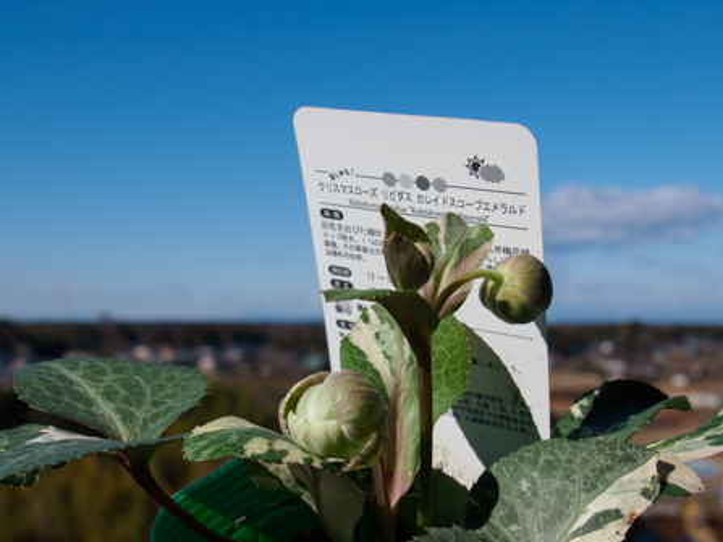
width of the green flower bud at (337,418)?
approximately 2.5 centimeters
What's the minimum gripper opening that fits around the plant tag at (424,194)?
approximately 6.8 centimeters
